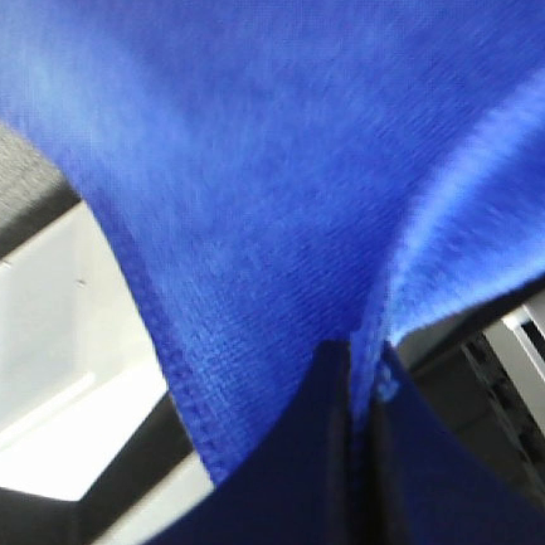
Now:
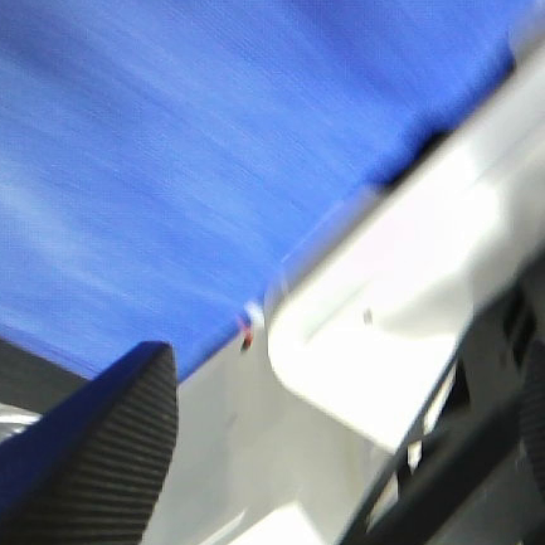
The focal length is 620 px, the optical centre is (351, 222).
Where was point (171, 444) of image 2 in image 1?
on the gripper
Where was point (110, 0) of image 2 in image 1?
out of view
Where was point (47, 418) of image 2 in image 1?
on the gripper
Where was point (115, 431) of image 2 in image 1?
on the gripper
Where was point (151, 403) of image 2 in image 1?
on the gripper
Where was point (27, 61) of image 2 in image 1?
out of view
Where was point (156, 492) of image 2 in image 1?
on the gripper
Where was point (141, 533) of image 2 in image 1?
on the gripper
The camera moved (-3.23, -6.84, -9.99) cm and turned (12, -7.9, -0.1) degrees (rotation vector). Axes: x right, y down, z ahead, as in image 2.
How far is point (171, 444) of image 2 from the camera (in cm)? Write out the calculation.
In image 1: it moves with the camera, so can't triangulate
Depth by eye ~ 11.6 cm
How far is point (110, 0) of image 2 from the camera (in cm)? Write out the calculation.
In image 1: out of view, so can't triangulate
Depth by eye ~ 15.5 cm
